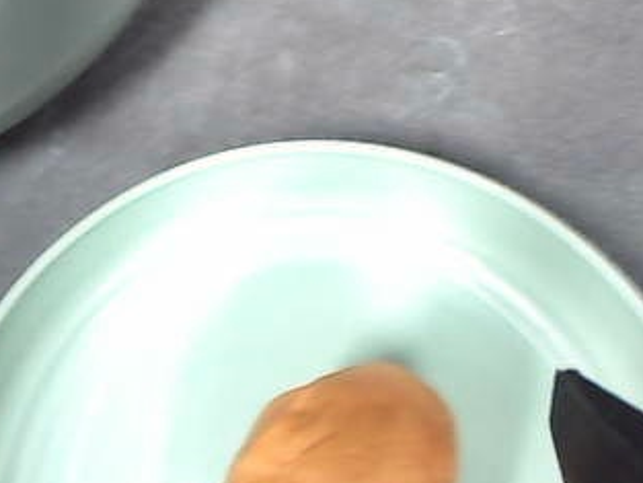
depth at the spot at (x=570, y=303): 25 cm.
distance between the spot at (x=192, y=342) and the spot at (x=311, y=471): 8 cm.
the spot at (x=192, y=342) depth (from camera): 27 cm.
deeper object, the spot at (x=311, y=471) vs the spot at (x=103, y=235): The spot at (x=103, y=235).
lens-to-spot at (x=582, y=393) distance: 12 cm.
